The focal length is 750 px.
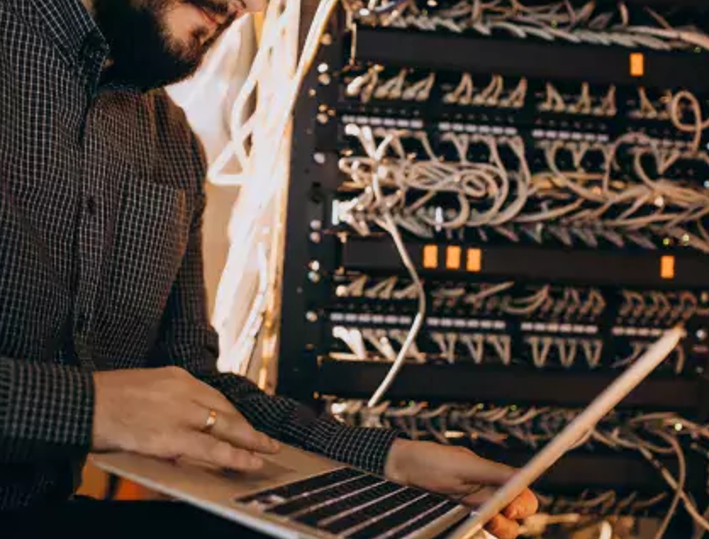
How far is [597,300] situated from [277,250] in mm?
517

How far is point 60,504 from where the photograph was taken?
777mm

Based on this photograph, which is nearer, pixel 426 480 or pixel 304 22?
pixel 426 480

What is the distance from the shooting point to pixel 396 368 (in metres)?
1.12

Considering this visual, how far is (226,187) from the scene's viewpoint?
1.66 metres

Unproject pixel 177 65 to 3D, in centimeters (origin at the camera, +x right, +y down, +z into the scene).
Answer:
(-22, -25, 90)

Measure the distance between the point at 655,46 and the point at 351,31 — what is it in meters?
0.48

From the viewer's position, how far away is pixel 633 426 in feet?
4.03

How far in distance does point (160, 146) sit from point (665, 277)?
80 cm

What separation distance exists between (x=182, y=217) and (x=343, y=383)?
0.35 meters

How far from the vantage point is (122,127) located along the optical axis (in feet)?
3.15

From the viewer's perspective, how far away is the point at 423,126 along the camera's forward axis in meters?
1.18

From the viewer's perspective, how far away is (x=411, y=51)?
1.11 metres

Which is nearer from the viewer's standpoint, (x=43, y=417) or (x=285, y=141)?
(x=43, y=417)

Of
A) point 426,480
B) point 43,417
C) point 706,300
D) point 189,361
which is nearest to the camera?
point 43,417

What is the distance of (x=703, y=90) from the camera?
1.20 m

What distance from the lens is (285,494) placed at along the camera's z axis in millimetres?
634

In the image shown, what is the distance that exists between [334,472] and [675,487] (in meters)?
0.65

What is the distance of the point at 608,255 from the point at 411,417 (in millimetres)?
394

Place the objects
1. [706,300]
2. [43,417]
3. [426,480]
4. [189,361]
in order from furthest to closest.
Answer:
[706,300]
[189,361]
[426,480]
[43,417]

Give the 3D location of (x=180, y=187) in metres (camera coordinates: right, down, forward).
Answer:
(-0.25, -0.12, 1.06)

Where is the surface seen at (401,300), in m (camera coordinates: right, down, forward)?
(0.07, 0.05, 1.19)

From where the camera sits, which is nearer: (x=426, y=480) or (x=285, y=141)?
(x=426, y=480)
